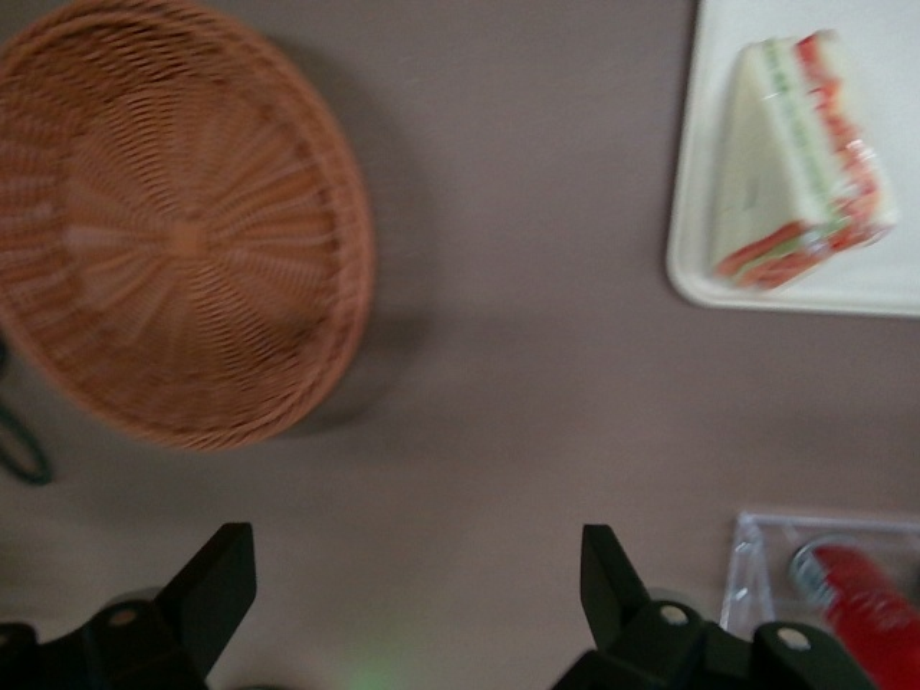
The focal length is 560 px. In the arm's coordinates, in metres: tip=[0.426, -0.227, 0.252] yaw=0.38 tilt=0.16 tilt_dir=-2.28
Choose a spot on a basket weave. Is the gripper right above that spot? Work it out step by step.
Basket weave: pixel (187, 236)
Where the gripper would land: (495, 342)
Offset right in the picture: about -0.223 m
Offset up in the picture: about 0.077 m
Picture right, in the arm's axes = (cos(yaw), sin(yaw)) = (cos(0.38), sin(0.38)) = (0.929, 0.371)
Picture up, in the arm's axes = (-sin(yaw), cos(yaw)) = (-0.371, 0.929)
Move = offset right * picture right + offset up * picture up = -0.223 * (0.929, 0.371) + 0.077 * (-0.371, 0.929) = (-0.236, -0.011) m
Target = tip + move = (0.426, -0.227) + (-0.236, -0.011) = (0.190, -0.238) m
Length of the move = sqrt((-0.236)^2 + (-0.011)^2) = 0.236 m
Lined up (within 0.02 m)? 0.236 >= 0.02, so no
